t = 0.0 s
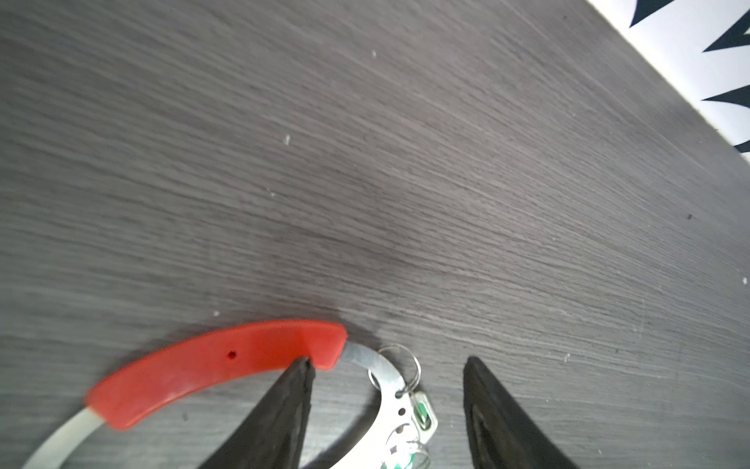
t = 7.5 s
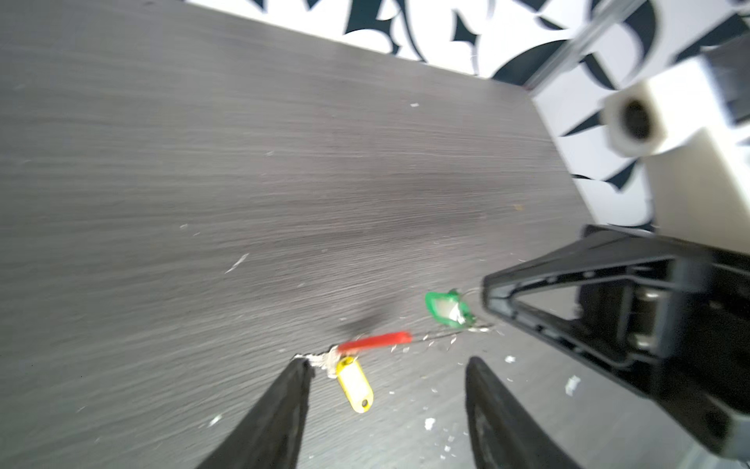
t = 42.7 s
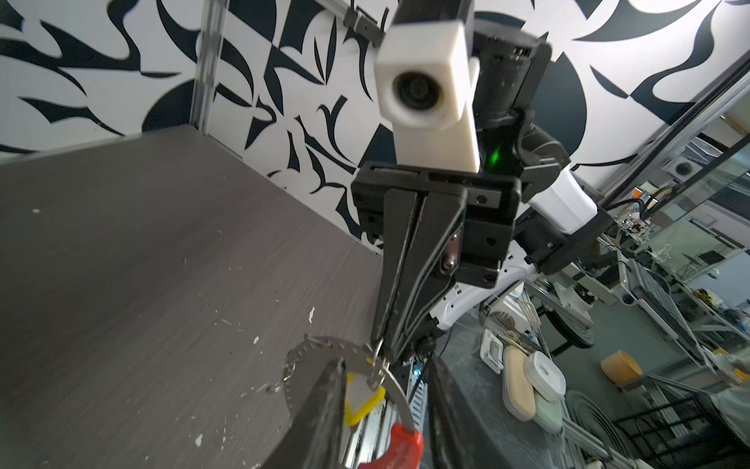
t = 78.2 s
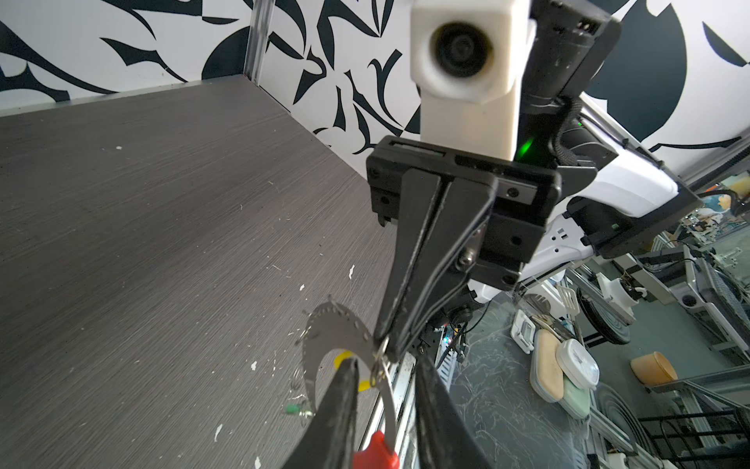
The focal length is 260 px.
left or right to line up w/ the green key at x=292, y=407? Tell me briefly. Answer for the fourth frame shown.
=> Left, as far as I can tell.
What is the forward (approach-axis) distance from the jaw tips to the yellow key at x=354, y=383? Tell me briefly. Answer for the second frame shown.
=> Approximately 3 inches.
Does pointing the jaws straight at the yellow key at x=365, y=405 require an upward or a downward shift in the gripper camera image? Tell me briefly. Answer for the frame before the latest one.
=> Go down.
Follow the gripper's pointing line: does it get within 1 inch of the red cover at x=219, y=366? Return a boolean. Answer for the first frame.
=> False
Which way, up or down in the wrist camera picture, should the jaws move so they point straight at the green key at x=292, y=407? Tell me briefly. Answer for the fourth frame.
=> It's down.
